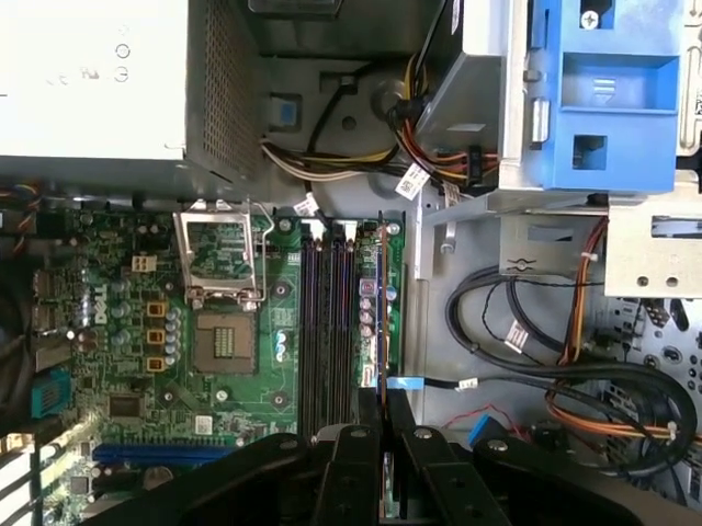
Operator: What gripper opening do I need for the square metal-framed processor socket? Tell me briefly.
Robot: The square metal-framed processor socket: about 4.1 centimetres.
Operator: Give me the direct distance from the square metal-framed processor socket located at (225,334) to the blue plastic drive bracket located at (604,99). Tell me briefly.
Robot: Roughly 24.6 centimetres in a straight line.
Operator: Camera distance of the blue plastic drive bracket? Tell me briefly.
Robot: It's about 13.9 centimetres away.
